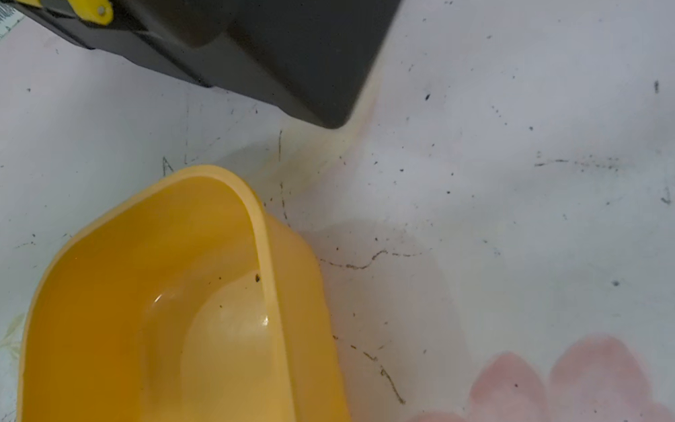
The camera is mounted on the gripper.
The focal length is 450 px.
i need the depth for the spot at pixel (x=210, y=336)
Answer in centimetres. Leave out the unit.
25.7
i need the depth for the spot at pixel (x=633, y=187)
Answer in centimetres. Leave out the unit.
17.7
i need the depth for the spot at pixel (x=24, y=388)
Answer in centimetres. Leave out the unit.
22.5
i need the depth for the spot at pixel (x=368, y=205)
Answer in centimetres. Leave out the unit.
23.5
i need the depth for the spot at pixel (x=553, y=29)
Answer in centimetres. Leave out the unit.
21.4
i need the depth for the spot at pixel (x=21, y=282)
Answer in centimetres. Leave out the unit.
38.3
